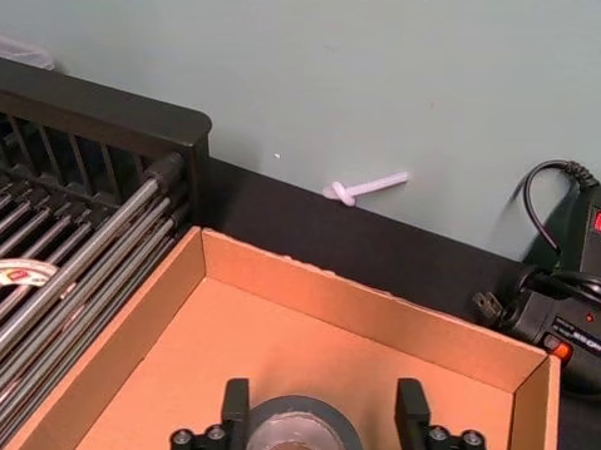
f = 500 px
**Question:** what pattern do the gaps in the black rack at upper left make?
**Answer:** a row of parallel slats

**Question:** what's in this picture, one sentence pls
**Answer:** A gripper's two black fingers are over an open cardboard box holding a grey ring-shaped object, with metal rods and a black rack on the left, a pale knotted piece behind, and black electrical gear with cords on the right.

**Question:** depth of the roll near 323,415
(Unit: cm) Leave out the unit.
**Answer:** 21.6

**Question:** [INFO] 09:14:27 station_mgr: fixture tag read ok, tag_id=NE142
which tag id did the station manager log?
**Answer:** NE142

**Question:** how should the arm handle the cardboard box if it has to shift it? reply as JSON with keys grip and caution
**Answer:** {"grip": "pinch one side wall from above, or push gently on a side", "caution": "use light force so the thin wall doesn't bend or crush"}

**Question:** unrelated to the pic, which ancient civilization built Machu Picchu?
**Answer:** The Inca built Machu Picchu, in the 15th century.

